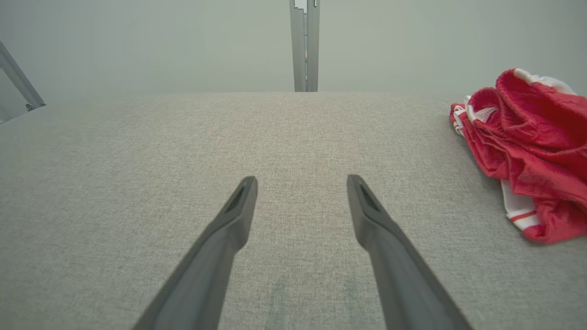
Estimate the distance between the camera and the surface at (195,305). Use millimetres.

~55 millimetres

Work out how far the surface at (513,44) is from the camera's viewpoint. Use millimetres.

~576 millimetres

Looking at this photo, what's the depth of the surface at (36,184), in millimetres?

~245 millimetres

Which of the surface at (57,273) and the surface at (151,67) is the camera farther from?

the surface at (151,67)

What's the depth to the surface at (147,116), in millimetres?

~355 millimetres

